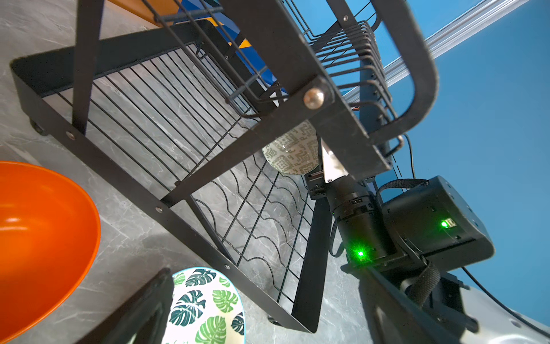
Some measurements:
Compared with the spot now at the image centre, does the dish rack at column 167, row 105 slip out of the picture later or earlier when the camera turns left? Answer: Later
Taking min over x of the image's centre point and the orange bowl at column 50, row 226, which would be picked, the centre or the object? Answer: The object
